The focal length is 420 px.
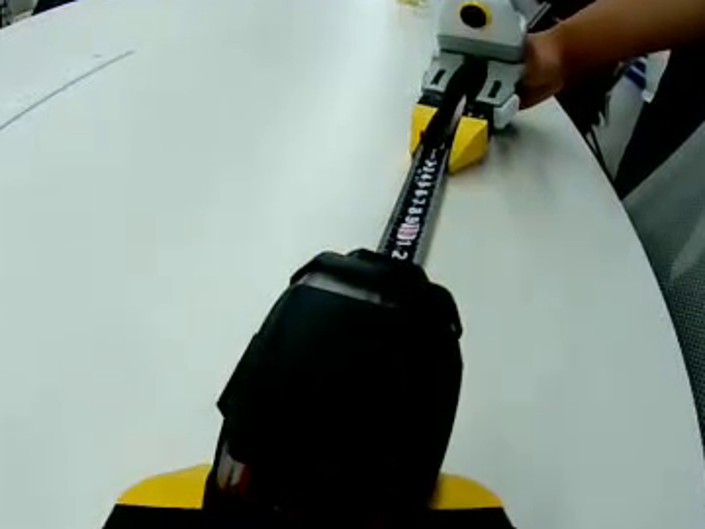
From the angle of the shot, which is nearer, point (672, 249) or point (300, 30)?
point (672, 249)

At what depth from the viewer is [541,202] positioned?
298 millimetres

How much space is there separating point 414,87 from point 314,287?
418mm

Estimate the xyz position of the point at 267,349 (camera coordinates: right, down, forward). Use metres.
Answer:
(-0.015, 0.014, 0.068)

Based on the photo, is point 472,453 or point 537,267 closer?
point 472,453

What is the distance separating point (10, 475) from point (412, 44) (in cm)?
71.8

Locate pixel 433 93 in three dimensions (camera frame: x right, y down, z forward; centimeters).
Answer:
(6.8, -14.1, 31.5)

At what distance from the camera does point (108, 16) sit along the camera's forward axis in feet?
1.920

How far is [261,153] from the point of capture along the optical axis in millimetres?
271

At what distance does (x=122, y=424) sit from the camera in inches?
4.98

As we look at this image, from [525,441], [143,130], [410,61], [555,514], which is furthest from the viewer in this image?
[410,61]

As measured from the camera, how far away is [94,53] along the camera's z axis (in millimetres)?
410

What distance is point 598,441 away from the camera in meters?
0.157

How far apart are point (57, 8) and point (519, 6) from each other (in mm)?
1081

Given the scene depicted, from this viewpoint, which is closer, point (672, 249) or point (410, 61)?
point (672, 249)

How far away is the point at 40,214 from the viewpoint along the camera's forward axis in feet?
0.634

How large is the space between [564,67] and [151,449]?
455 millimetres

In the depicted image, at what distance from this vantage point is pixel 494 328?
7.71 inches

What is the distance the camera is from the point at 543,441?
6.05 inches

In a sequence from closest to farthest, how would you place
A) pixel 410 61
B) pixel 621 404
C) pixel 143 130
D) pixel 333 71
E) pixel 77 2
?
1. pixel 621 404
2. pixel 143 130
3. pixel 333 71
4. pixel 410 61
5. pixel 77 2

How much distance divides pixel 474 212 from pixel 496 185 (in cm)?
5.3

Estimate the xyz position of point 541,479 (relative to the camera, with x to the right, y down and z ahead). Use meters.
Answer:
(0.079, 0.087, 0.141)

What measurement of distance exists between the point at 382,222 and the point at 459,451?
13.6 centimetres
